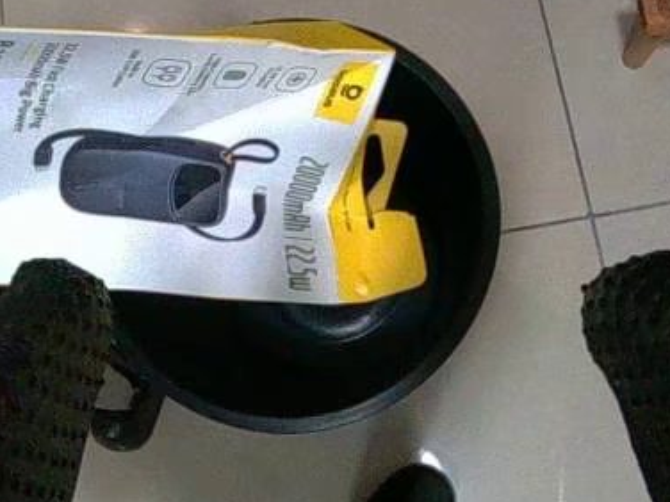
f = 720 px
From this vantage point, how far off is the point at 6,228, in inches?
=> It's roughly 8.3 inches from the lens.
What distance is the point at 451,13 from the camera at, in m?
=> 0.658 meters or so.
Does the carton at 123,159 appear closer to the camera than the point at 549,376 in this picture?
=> yes
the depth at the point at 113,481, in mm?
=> Approximately 639 millimeters.
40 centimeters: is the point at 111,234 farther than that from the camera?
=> no
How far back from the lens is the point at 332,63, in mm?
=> I'd estimate 221 millimeters.
